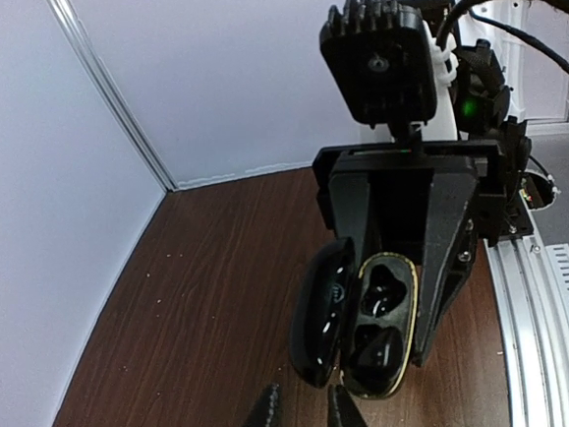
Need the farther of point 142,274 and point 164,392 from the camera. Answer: point 142,274
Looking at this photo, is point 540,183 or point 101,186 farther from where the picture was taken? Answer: point 101,186
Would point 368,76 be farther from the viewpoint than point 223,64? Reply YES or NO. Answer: NO
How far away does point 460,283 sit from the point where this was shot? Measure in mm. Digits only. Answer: 143
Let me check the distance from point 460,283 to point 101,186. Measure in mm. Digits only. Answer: 753
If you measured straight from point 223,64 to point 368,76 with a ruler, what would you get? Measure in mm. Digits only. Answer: 607
